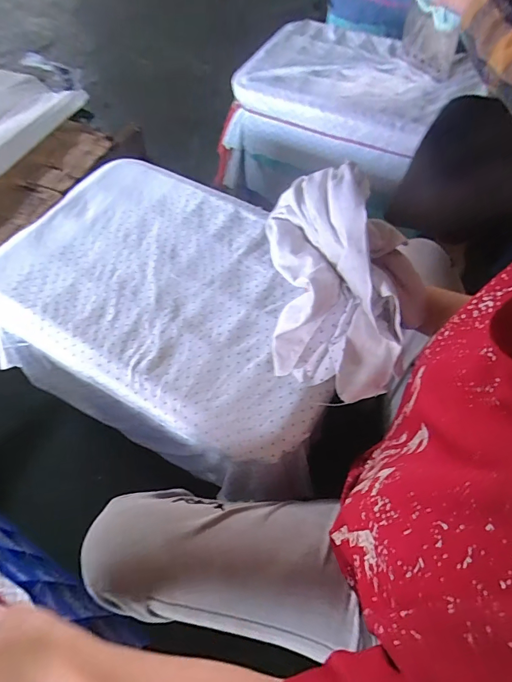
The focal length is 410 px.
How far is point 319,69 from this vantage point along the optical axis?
1027 mm

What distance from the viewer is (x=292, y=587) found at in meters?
0.431

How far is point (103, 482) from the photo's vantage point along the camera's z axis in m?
0.804

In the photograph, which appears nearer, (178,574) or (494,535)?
(494,535)

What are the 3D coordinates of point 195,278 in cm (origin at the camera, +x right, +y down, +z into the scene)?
(-10.3, -10.7, 69.0)

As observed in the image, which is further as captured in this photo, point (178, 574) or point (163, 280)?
point (163, 280)

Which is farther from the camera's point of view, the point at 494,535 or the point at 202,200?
the point at 202,200

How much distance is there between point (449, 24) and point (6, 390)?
130.0 centimetres

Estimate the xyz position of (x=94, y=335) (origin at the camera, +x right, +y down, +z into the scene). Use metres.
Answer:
(-0.247, -0.009, 0.622)

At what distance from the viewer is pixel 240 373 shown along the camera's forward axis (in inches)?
23.46

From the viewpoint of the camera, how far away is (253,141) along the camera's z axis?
105.8 cm

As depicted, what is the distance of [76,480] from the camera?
31.74 inches

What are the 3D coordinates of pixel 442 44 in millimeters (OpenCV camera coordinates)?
(460, -734, 1003)

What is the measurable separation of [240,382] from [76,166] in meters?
1.021

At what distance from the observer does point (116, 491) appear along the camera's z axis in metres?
0.802

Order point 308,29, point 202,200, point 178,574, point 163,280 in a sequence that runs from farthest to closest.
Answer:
point 308,29 > point 202,200 > point 163,280 > point 178,574

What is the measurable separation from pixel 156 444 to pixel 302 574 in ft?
1.183

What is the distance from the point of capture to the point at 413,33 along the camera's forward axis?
3.396 feet

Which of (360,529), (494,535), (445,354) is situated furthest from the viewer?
(445,354)

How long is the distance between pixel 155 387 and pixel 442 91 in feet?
3.160

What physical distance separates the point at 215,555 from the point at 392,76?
1.123 m

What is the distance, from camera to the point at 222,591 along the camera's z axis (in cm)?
42.2

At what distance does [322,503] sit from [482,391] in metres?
0.330
